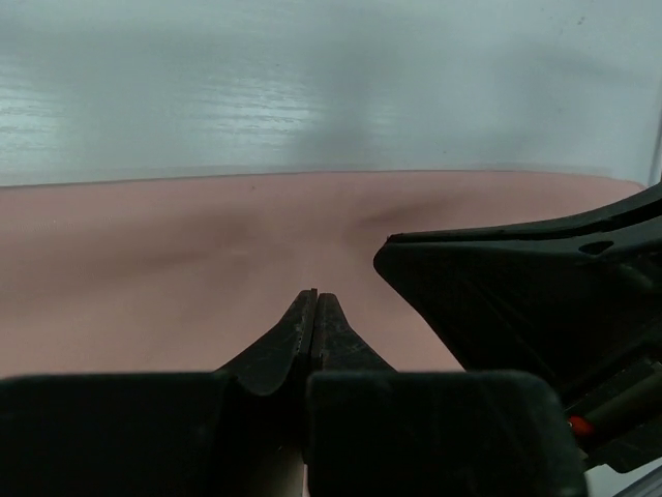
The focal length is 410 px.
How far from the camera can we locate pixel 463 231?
153mm

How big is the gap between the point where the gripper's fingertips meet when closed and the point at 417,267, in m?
0.041

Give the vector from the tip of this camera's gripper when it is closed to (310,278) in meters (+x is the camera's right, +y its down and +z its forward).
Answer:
(-0.006, -0.005, 0.051)

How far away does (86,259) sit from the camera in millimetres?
151

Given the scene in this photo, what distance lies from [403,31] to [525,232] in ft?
0.359

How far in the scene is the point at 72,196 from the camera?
14.2 cm

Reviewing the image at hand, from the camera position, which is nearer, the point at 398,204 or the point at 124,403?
the point at 124,403

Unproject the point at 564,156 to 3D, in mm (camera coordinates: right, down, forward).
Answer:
(153, -65, 267)

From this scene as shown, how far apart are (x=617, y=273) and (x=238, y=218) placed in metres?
0.137

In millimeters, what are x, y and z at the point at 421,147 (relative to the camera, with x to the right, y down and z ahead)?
(45, -55, 208)

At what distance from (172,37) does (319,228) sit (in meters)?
0.097

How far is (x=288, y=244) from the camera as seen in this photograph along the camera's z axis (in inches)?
7.45

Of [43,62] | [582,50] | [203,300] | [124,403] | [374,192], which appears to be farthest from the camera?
[582,50]

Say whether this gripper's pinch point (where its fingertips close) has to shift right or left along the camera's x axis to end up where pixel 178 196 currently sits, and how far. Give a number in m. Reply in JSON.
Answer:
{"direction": "left", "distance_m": 0.056}

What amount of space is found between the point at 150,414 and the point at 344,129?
16.9cm

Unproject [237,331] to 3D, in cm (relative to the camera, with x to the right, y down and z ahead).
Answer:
(-4.6, 3.7, 19.1)

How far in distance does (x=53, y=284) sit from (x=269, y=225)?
8.6 centimetres

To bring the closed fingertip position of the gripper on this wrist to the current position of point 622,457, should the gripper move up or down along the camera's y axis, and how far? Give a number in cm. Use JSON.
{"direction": "down", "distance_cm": 4.4}

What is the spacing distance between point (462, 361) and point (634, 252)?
0.068 meters

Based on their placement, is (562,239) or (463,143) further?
(463,143)

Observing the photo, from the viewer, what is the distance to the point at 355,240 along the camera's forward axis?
0.206 metres

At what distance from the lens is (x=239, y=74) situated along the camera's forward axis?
156 millimetres

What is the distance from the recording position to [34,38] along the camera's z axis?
125mm

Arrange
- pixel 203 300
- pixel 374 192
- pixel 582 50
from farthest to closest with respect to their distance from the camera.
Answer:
pixel 582 50 > pixel 374 192 > pixel 203 300

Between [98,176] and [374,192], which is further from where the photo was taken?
[374,192]

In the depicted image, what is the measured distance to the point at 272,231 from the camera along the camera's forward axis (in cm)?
18.3

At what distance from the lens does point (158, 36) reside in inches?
5.50
